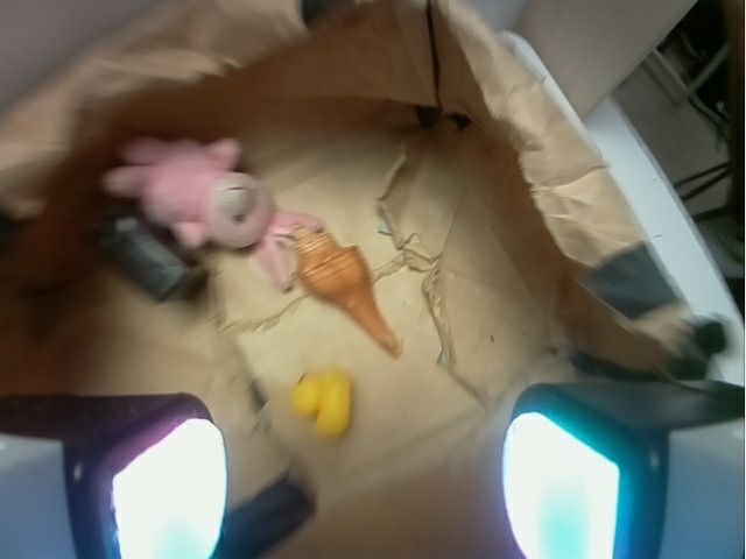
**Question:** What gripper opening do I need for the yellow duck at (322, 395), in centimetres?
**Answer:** 2.9 centimetres

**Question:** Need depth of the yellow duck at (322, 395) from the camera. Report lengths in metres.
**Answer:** 0.186 metres

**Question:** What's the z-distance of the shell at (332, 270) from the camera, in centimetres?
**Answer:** 18.9 centimetres

